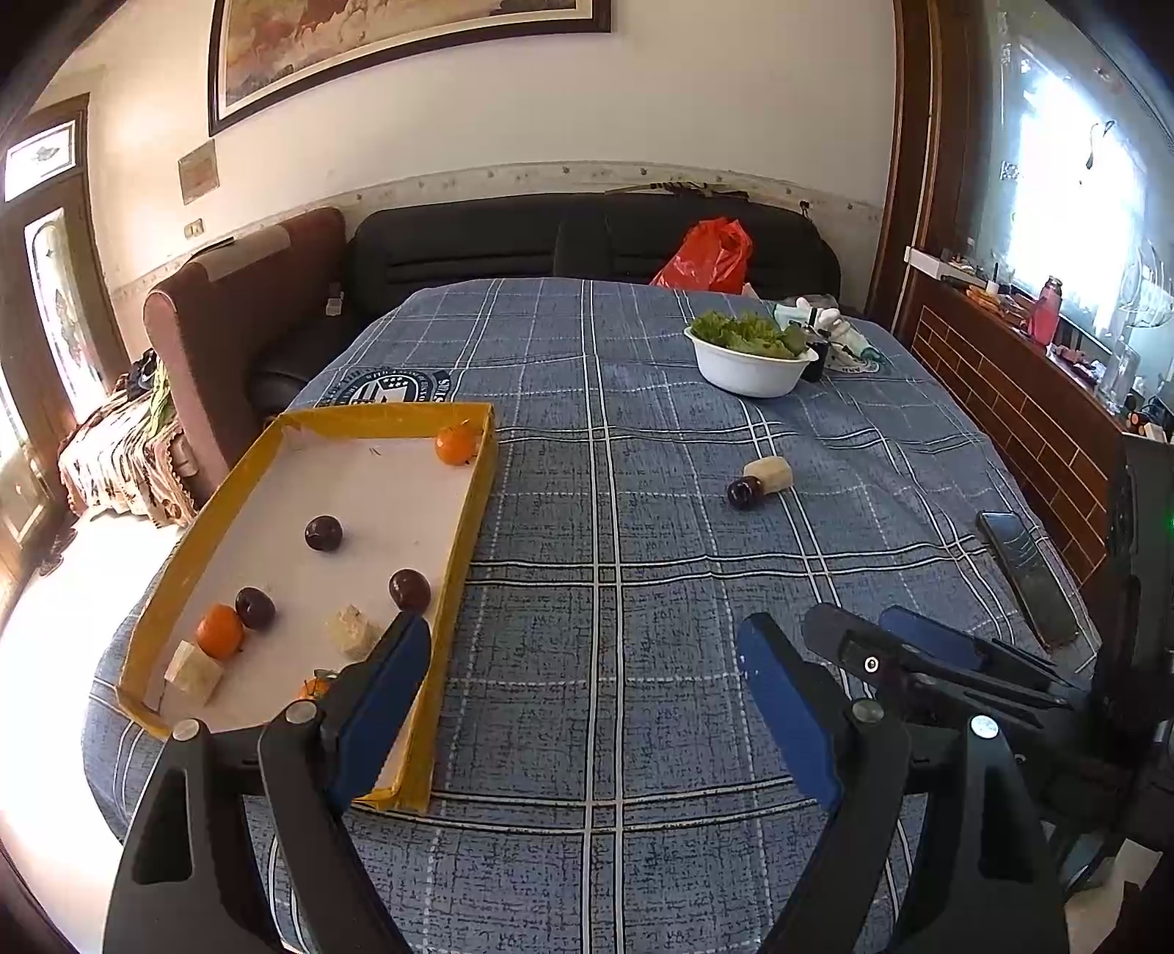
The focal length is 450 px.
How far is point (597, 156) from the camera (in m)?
1.377
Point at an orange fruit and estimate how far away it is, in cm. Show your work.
Pixel: (458, 442)
Edge pixels: (435, 452), (479, 438)
Apparent size = sqrt((479 - 435)^2 + (452 - 438)^2) = 46 px
Actual size: about 3.9 cm
Distance from the camera = focal length * actual size / apparent size = 450 * 3.9 / 46 = 38.2 cm
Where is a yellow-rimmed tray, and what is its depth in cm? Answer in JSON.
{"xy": [365, 465], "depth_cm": 37.6}
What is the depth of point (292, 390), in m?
1.145
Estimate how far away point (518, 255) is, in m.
1.428
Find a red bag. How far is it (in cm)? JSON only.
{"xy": [711, 260], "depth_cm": 104.4}
